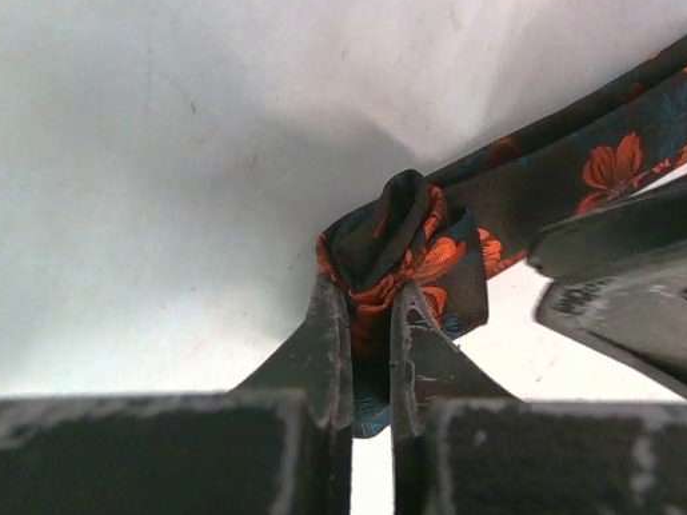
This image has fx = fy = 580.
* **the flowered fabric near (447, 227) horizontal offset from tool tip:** right: 0.019 meters
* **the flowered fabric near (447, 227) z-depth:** 0.151 meters
